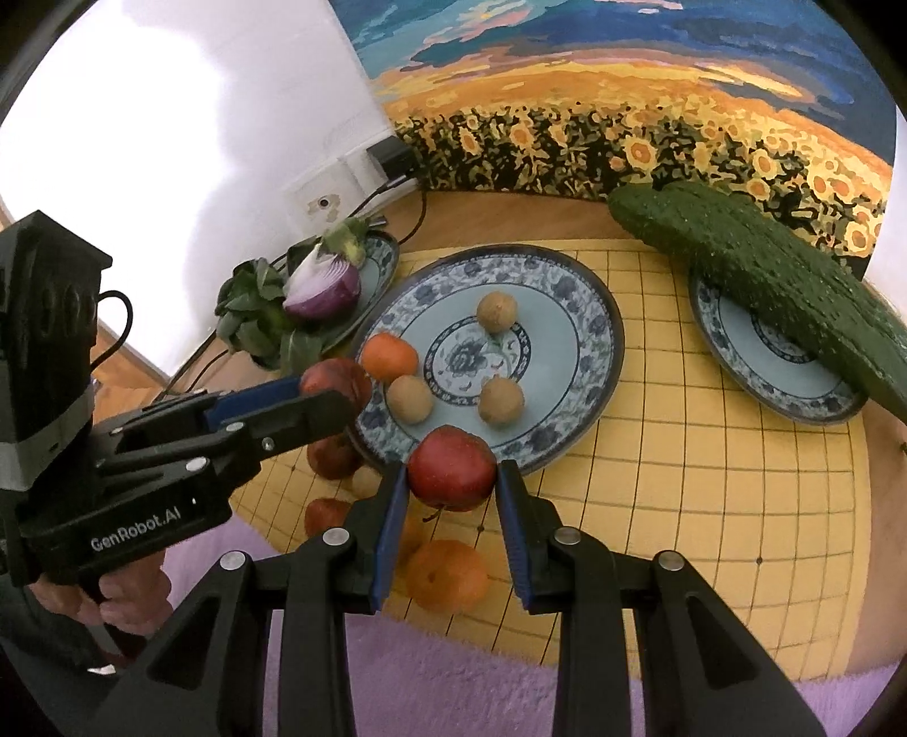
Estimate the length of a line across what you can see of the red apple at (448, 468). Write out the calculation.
True span ~ 2.9 cm
Opposite edges: (412, 453), (492, 488)
Span in the image = sqrt((492 - 412)**2 + (488 - 453)**2) = 87 px
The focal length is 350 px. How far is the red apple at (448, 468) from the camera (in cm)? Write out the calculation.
Distance = focal length * true span / span in the image = 350 * 2.9 / 87 = 11.7 cm
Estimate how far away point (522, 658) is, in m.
0.116
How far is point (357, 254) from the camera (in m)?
0.309
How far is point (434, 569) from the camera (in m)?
0.127
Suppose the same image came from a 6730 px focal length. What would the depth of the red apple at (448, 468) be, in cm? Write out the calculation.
Distance = focal length * true span / span in the image = 6730 * 2.9 / 87 = 224.3 cm
